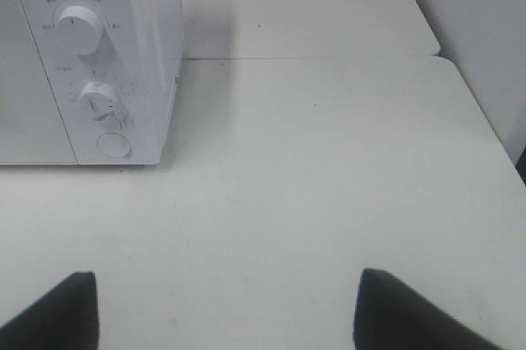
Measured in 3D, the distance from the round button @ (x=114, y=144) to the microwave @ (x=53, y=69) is 10 cm.
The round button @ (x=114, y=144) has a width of 4 cm.
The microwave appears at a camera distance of 44 cm.
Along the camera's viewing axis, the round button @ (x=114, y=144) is 51 cm out.
